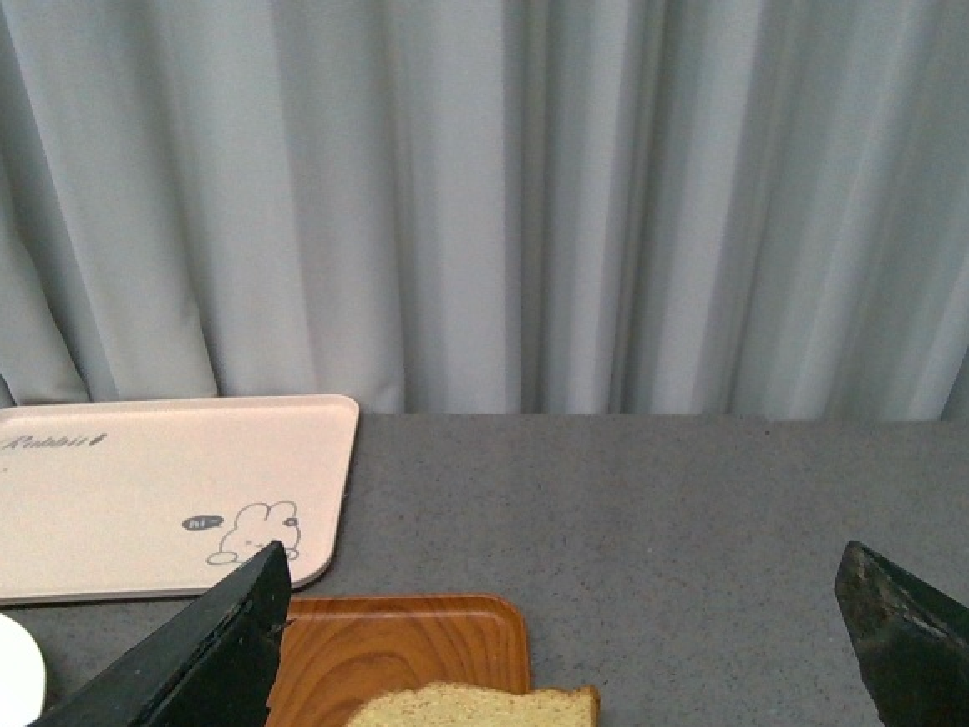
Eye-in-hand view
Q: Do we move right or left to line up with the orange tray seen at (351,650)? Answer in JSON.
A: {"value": "left"}
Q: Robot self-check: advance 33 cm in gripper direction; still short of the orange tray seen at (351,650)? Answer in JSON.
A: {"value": false}
